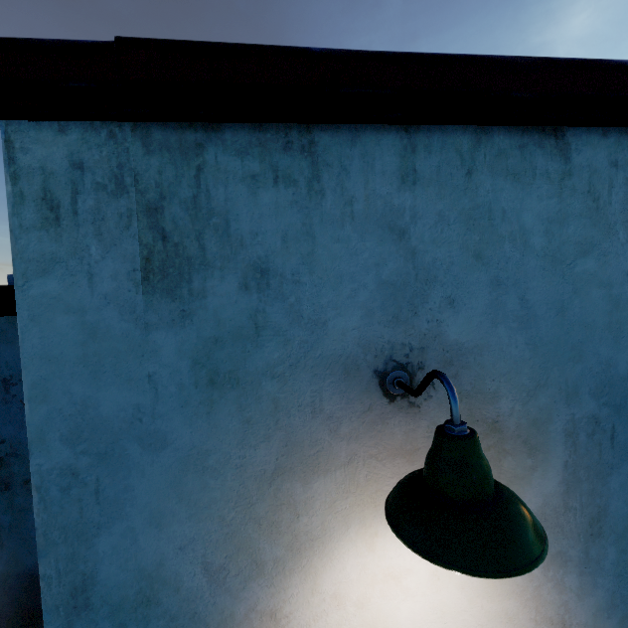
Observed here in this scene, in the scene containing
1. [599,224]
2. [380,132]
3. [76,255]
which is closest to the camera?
[76,255]

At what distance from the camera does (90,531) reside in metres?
1.39

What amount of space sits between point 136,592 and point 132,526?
30 centimetres

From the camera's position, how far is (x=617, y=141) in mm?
1582

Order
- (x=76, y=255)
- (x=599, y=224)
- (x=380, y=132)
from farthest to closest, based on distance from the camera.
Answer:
(x=599, y=224), (x=380, y=132), (x=76, y=255)

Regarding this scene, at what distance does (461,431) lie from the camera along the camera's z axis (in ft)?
3.19

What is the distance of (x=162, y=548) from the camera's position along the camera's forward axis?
4.67ft

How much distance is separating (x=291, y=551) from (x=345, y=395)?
770 mm

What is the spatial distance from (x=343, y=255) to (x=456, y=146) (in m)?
0.75

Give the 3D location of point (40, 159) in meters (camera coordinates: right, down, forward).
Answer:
(-1.13, -0.64, 1.31)

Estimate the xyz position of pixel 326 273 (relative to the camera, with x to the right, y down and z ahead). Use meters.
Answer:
(0.06, -0.18, 1.45)

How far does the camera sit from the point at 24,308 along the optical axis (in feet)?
4.35

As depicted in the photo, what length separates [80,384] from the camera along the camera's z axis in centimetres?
136

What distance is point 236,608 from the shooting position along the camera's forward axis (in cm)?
147

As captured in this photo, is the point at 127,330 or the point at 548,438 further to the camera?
the point at 548,438

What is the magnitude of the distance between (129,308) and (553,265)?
2.00 meters

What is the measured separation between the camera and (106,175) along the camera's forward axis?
4.40 feet

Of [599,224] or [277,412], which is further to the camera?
[599,224]

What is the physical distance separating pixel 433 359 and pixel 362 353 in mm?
353

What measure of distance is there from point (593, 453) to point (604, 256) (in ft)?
3.31

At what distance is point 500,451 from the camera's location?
158cm

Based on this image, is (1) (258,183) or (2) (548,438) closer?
(1) (258,183)

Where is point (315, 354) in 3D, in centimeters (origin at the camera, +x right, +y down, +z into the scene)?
(1, 19, 146)
